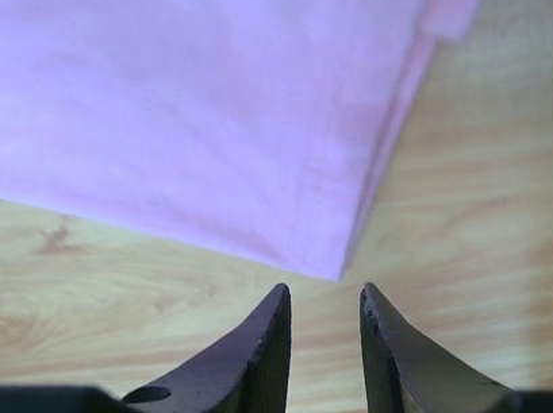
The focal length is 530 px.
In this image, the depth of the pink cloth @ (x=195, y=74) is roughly seven inches.
